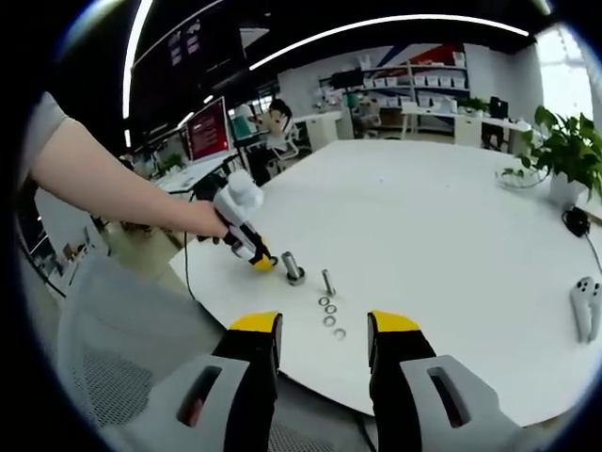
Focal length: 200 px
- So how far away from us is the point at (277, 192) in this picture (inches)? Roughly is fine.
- 29in.
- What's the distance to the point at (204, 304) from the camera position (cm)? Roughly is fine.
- 35cm.
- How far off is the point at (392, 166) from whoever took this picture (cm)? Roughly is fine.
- 71cm.
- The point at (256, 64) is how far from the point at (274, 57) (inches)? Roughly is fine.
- 24in.
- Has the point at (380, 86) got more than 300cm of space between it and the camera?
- Yes.
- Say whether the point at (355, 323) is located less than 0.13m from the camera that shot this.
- No.
